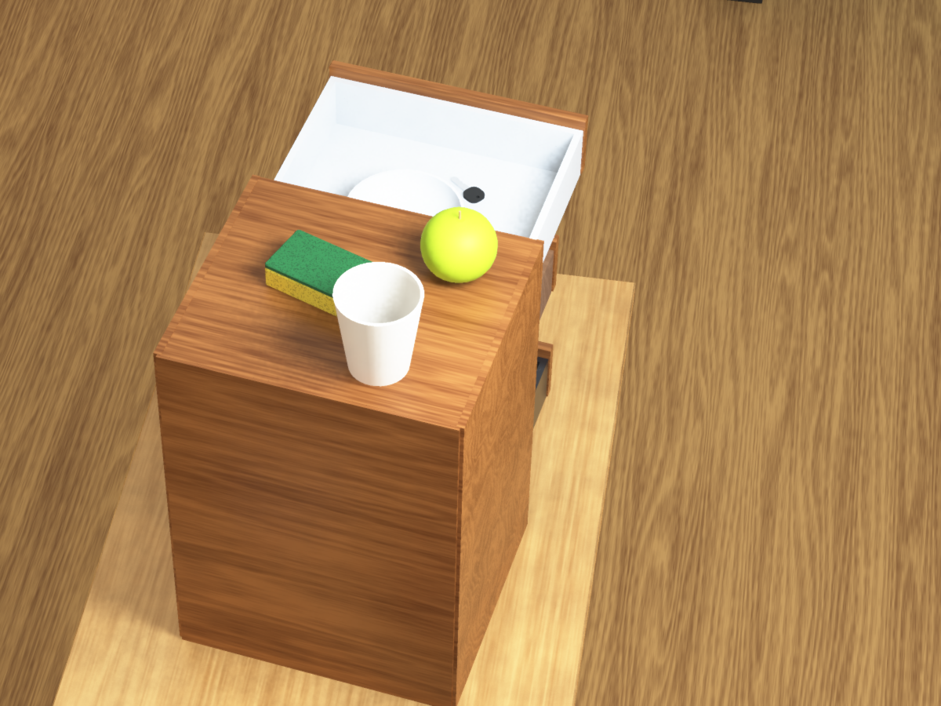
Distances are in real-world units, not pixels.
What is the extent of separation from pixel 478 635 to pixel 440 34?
2199 millimetres

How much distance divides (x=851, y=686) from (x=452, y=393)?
147.2 centimetres

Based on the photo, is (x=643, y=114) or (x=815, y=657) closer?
(x=815, y=657)

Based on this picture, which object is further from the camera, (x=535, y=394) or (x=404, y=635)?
(x=535, y=394)

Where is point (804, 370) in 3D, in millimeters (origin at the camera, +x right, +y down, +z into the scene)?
(556, 29, 4280)

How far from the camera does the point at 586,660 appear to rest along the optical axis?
12.624ft

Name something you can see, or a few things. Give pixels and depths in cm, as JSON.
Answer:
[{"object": "sponge", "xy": [310, 269], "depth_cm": 262.7}]

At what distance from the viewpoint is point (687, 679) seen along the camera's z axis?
382.6 cm

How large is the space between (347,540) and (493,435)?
0.188 m

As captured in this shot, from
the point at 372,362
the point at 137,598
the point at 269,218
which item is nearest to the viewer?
the point at 372,362

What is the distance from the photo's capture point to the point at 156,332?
4.308 m

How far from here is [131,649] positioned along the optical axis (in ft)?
9.500

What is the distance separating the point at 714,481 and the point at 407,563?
148.8 centimetres

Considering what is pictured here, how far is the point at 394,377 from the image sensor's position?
8.377 ft

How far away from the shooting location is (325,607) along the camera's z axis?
9.132 feet

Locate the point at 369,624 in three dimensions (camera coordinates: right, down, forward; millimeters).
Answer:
(-109, 293, 2780)

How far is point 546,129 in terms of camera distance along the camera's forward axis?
2.877 metres

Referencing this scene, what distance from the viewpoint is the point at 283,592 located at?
278.8 cm
